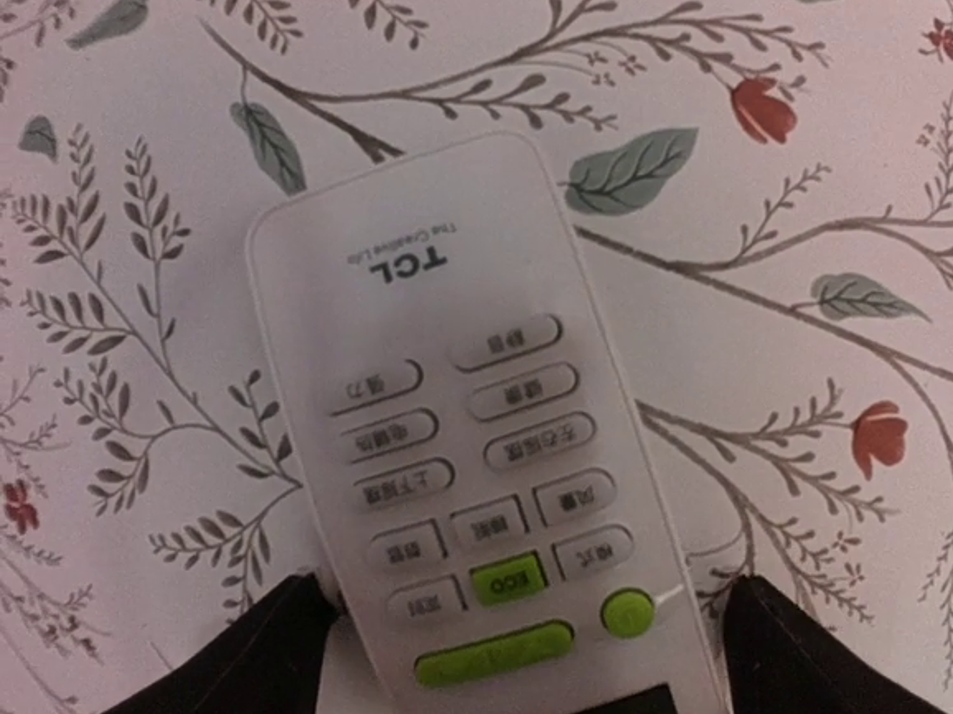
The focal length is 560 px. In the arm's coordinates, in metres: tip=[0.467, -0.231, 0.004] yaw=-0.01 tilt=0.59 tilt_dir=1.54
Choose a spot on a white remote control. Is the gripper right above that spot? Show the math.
White remote control: pixel (497, 530)
Spot straight below the gripper: (524, 615)
Gap right in the picture ≈ -0.005 m
Gap up in the picture ≈ 0.019 m
Picture right, in the arm's axes = (cos(yaw), sin(yaw)) = (cos(-0.01), sin(-0.01)) = (1.000, -0.010)
Picture up, in the arm's axes = (-sin(yaw), cos(yaw)) = (0.010, 1.000)
Move = gap right × picture right + gap up × picture up = -0.005 × (1.000, -0.010) + 0.019 × (0.010, 1.000) = (-0.005, 0.019) m
Goal = tip + move = (0.467, -0.231) + (-0.005, 0.019) = (0.462, -0.212) m
Distance to move = √((-0.005)² + 0.019²) = 0.01965 m
Lined up (within 0.02 m)? 0.01965 < 0.02, so yes
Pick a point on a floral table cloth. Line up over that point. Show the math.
Floral table cloth: pixel (793, 134)
Spot straight below the gripper: (524, 615)
Gap right in the picture ≈ 0.058 m
Gap up in the picture ≈ 0.096 m
Picture right, in the arm's axes = (cos(yaw), sin(yaw)) = (cos(-0.01), sin(-0.01)) = (1.000, -0.010)
Picture up, in the arm's axes = (-sin(yaw), cos(yaw)) = (0.010, 1.000)
Move = gap right × picture right + gap up × picture up = 0.058 × (1.000, -0.010) + 0.096 × (0.010, 1.000) = (0.059, 0.095) m
Goal = tip + move = (0.467, -0.231) + (0.059, 0.095) = (0.526, -0.136) m
Distance to move = √(0.059² + 0.095²) = 0.112 m
Already lined up (within 0.02 m)? 0.112 ≥ 0.02, so no
